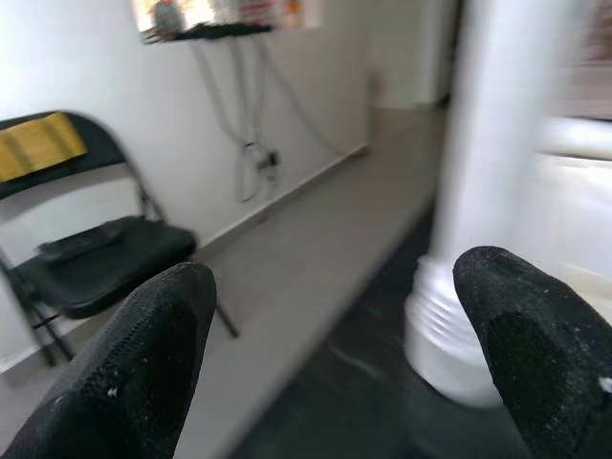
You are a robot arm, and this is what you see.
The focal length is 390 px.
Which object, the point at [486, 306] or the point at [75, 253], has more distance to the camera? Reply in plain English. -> The point at [75, 253] is the farther one.
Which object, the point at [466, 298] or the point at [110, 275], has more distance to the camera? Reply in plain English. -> The point at [110, 275] is the farther one.
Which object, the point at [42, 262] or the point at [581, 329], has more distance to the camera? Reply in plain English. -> The point at [42, 262] is the farther one.
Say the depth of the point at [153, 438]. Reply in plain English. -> Looks like 0.067 meters.
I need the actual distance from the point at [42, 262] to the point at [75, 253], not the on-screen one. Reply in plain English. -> 0.076 meters or so.
